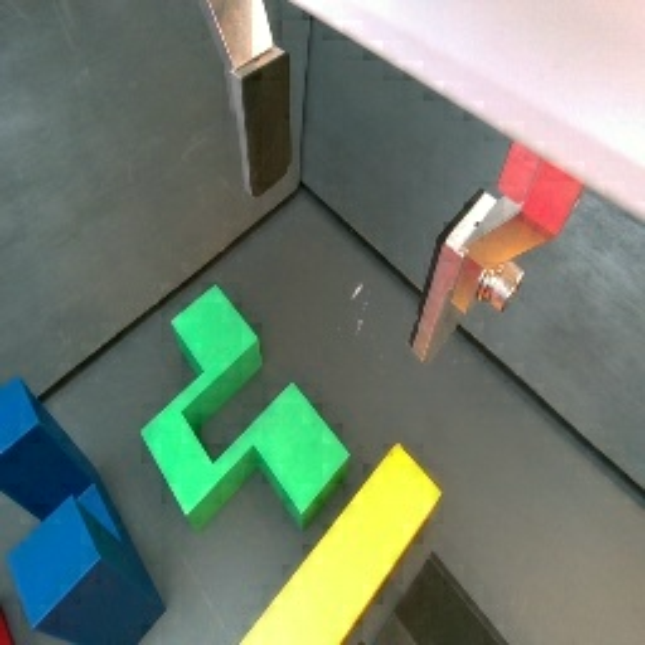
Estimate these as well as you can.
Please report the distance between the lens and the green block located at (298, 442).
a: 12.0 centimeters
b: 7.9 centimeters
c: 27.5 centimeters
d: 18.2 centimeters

c: 27.5 centimeters

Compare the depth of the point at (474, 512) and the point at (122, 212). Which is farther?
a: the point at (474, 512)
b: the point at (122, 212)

b: the point at (122, 212)

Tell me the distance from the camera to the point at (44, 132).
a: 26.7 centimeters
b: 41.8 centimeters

a: 26.7 centimeters

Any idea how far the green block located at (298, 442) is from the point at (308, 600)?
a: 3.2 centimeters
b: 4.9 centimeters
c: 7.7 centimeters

c: 7.7 centimeters

